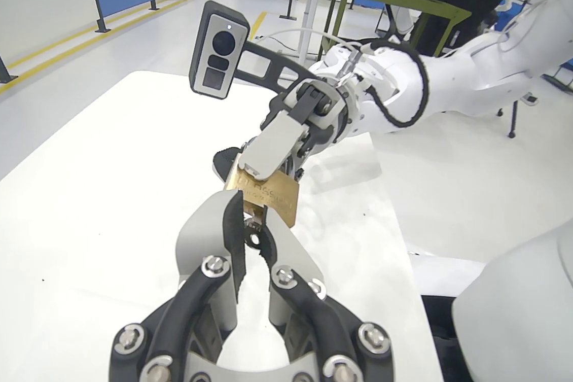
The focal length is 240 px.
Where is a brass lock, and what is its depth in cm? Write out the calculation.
Location: (278, 192)
Edge pixels: (227, 179), (296, 208)
Span in pixels = √((296 - 227)² + (208 - 179)²) = 75 px
Physical span ≈ 4.4 cm
Depth = focal length · physical span / span in pixels = 240 · 4.4 / 75 = 14.1 cm
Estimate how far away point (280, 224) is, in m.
0.12
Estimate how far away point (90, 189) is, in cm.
33.9
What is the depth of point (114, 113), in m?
0.47
